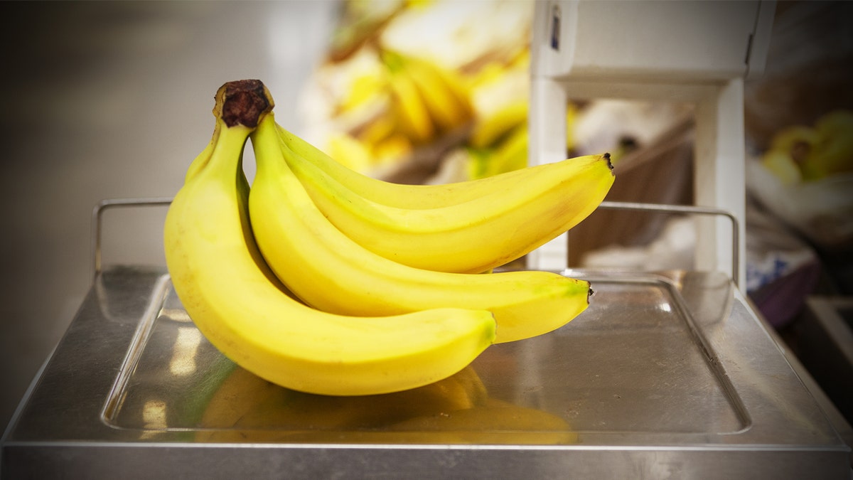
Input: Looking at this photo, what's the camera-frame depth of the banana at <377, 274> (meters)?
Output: 0.457 m
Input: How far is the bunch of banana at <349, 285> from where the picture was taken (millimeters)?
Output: 453 mm
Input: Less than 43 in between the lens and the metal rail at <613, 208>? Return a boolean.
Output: true
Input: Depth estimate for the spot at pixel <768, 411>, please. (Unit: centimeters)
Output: 46.1 cm
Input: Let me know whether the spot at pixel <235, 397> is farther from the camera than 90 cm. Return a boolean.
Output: false
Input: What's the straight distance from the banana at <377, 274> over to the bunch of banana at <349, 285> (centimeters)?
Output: 1.4 cm
